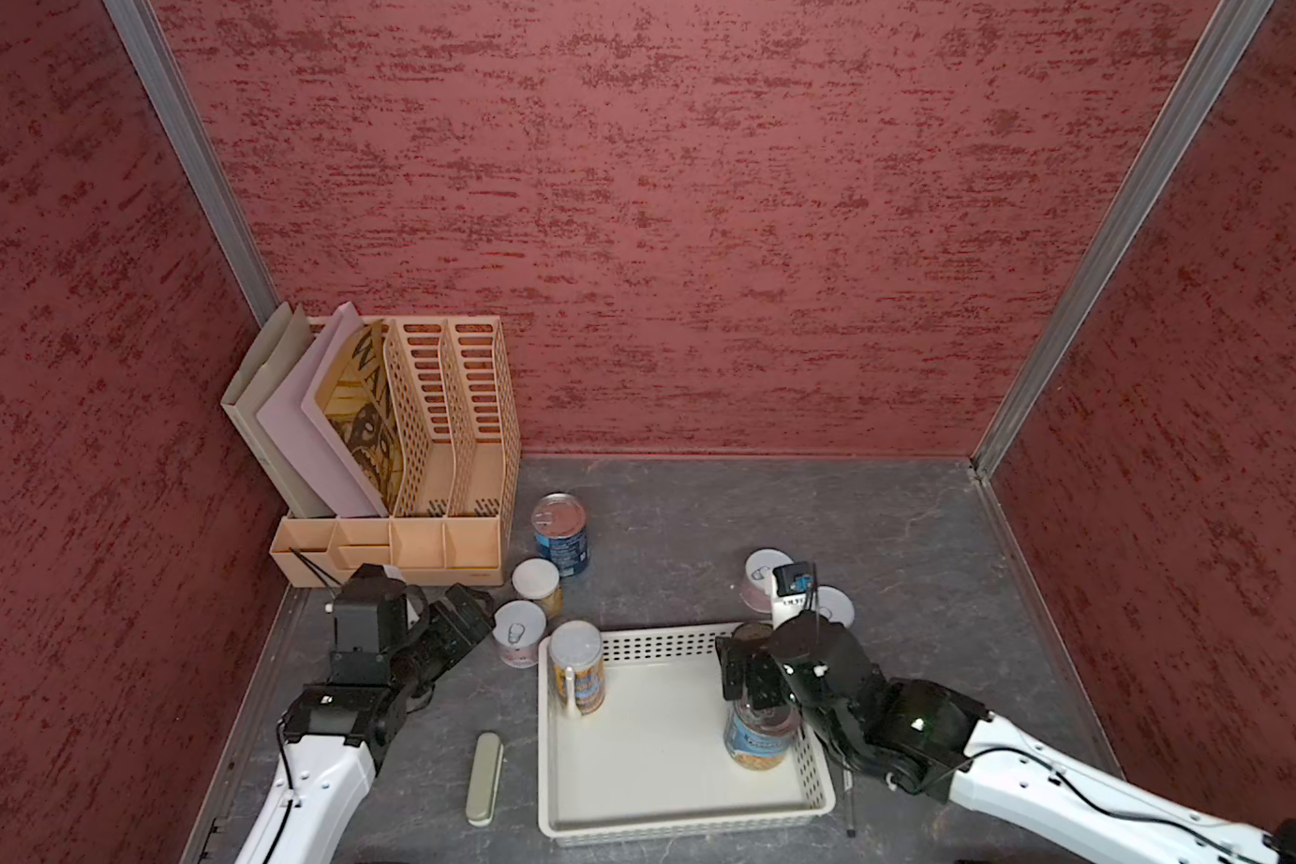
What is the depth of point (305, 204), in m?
0.912
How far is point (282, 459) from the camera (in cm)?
93.5
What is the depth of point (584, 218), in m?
0.922
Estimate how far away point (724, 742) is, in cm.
90.0
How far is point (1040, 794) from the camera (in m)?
0.479
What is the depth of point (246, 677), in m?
1.001
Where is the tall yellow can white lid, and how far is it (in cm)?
(575, 644), 83.4 cm
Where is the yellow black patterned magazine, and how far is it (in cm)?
(363, 403), 101.4 cm
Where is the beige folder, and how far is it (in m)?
(289, 331), 0.966 m
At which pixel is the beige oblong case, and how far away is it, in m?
(489, 750), 0.857 m
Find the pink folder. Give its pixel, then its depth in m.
(297, 417), 0.881 m
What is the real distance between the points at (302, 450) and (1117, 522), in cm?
112.9
